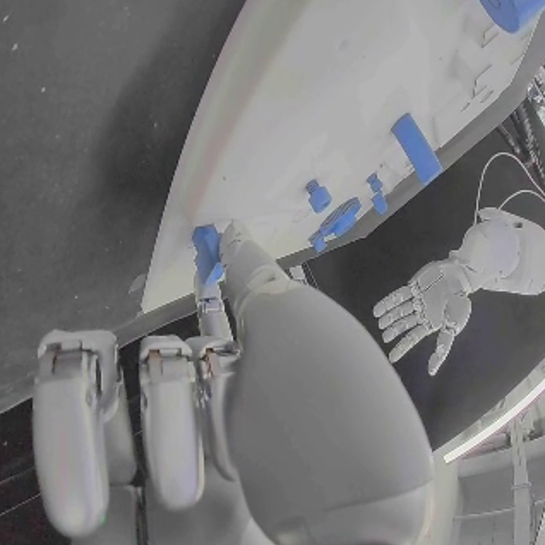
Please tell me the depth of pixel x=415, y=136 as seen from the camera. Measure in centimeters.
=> 12.9 cm or so.
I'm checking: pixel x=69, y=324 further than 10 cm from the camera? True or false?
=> True.
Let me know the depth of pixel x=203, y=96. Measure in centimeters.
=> Roughly 7.8 cm.
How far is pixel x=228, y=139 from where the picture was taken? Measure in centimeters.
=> Roughly 7.8 cm.
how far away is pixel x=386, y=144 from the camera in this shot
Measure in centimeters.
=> It's 15.9 cm away.
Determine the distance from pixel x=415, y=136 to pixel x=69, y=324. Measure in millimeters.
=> Close to 265 mm.
